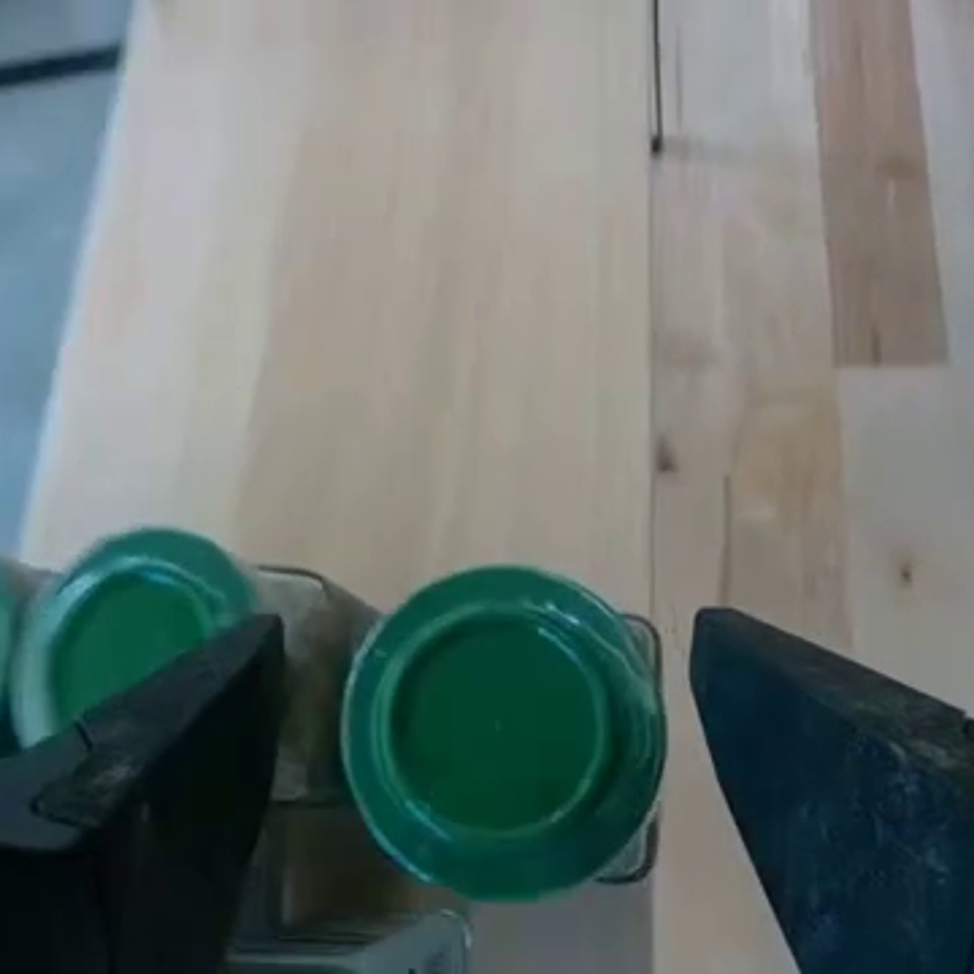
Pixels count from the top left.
Operator: From the tips of the fingers, how far is it to the round green-lidded jar? Answer in a sentence.
Robot: The gap is 1.1 centimeters.
